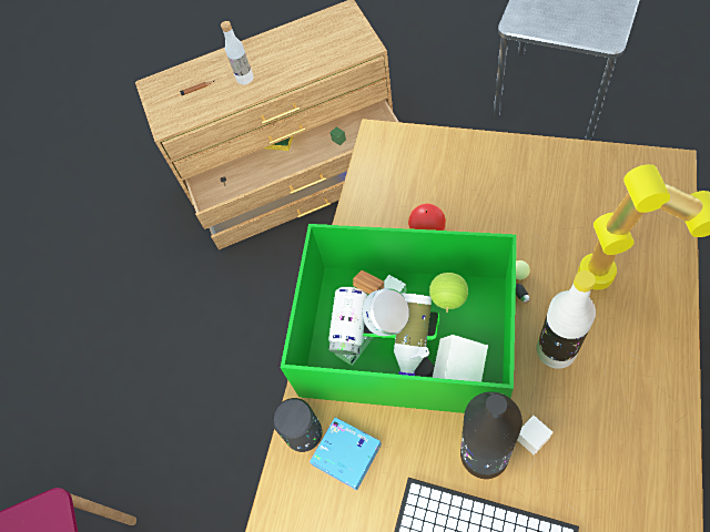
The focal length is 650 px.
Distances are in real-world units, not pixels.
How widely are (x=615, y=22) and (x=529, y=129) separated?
0.526 m

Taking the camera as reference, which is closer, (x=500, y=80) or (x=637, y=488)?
(x=637, y=488)

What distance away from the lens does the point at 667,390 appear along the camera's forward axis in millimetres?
1216

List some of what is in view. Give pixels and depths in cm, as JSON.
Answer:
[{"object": "box", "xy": [459, 359], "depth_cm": 118.9}, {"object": "bottle", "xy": [489, 433], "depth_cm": 96.1}, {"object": "cube", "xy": [534, 435], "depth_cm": 116.2}, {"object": "jar", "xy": [347, 321], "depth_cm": 122.6}]

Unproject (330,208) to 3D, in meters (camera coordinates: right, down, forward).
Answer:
(-0.100, -0.228, 2.601)

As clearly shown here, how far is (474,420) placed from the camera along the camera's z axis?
3.198 ft

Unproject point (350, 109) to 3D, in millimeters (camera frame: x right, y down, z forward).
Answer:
(-18, -572, 2375)

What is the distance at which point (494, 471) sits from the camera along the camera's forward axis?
1.124 m

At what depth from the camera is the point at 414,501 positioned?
1158 mm

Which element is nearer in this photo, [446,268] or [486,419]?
[486,419]

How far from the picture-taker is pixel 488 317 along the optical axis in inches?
52.17

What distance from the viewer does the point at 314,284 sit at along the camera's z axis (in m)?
1.340

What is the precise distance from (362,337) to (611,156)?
0.728 metres

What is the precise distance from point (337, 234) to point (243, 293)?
1.240 meters

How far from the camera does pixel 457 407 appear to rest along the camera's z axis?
3.975ft

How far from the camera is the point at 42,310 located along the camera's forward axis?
2528mm

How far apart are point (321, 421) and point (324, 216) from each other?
4.635 feet
